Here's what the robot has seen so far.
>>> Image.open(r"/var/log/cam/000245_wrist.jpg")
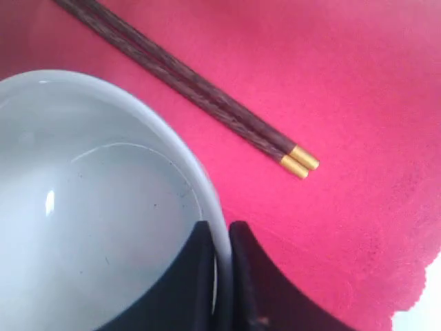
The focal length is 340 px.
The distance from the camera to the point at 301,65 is 173 millimeters.
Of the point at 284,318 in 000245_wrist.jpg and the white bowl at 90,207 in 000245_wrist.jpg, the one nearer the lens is the point at 284,318 in 000245_wrist.jpg.
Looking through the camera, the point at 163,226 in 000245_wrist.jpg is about 150 millimeters away.
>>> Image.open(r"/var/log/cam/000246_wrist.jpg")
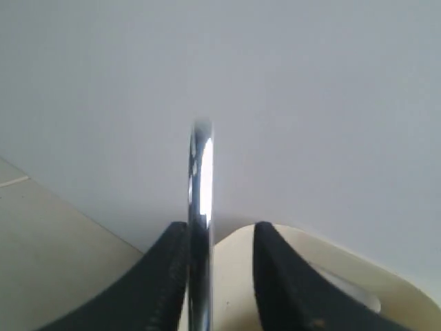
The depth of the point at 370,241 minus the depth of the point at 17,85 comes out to -246 millimeters.
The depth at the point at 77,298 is 386 millimeters.
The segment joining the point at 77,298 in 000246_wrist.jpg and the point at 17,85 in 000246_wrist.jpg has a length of 341 millimeters.
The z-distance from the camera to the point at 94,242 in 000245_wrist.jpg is 152 millimeters.
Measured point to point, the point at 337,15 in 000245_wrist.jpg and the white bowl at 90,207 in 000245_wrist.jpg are 148 millimeters apart.
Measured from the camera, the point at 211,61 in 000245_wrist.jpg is 177 millimeters away.
